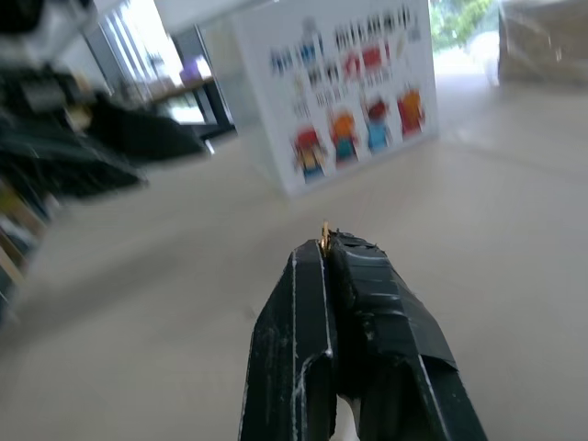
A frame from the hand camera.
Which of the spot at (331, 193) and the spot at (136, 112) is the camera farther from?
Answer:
the spot at (331, 193)
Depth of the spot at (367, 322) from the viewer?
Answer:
6.1 cm
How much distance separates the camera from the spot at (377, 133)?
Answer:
30.5 cm
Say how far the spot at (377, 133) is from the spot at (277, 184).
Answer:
9.5 cm
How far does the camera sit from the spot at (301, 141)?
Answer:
29.2 cm
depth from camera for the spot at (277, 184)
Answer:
31.8 cm
